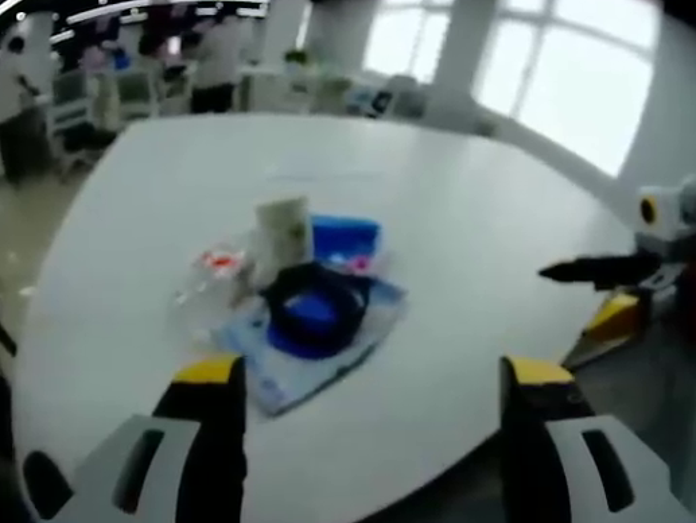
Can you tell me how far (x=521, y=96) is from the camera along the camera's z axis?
79.08 inches

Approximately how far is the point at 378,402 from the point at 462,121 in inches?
70.90

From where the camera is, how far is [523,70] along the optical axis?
1.885 meters

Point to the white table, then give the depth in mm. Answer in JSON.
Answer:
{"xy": [465, 236], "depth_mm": 525}

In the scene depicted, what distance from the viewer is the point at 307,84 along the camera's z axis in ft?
8.792

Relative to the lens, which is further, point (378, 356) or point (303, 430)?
point (378, 356)

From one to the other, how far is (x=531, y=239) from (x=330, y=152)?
565 millimetres

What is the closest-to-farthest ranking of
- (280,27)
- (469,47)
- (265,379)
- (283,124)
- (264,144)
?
(265,379) → (264,144) → (283,124) → (469,47) → (280,27)

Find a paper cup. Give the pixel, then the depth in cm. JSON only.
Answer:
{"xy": [284, 233], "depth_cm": 31.1}

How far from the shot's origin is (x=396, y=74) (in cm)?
257.6

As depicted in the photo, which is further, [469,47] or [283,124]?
[469,47]

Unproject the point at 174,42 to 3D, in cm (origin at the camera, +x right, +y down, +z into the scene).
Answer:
(-183.3, -214.6, 185.6)

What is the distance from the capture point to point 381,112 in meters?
2.363

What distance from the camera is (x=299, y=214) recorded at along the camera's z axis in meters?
0.312

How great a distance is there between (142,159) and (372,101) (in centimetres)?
259.2

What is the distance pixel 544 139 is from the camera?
196.9 centimetres

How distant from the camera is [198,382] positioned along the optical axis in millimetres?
81

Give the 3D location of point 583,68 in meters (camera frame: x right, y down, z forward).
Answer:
(1.991, -1.625, 1.379)

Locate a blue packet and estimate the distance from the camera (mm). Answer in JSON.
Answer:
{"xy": [346, 241], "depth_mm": 377}

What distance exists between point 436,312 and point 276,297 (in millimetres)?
201

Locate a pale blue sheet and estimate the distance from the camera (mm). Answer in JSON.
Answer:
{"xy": [291, 370], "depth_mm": 254}
